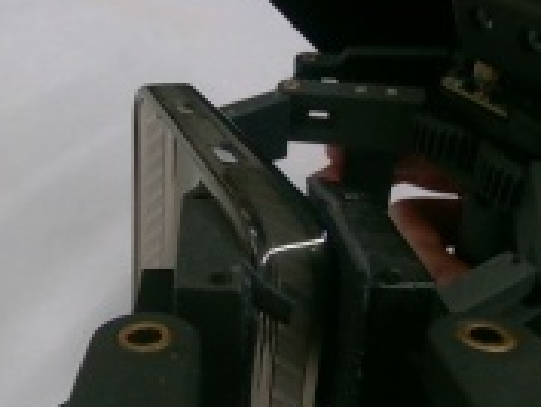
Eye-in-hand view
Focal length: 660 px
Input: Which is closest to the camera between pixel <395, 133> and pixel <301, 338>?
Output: pixel <301, 338>
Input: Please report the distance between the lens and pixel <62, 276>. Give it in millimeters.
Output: 266
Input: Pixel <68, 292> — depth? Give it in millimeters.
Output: 265
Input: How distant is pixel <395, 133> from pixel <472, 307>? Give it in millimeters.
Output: 95
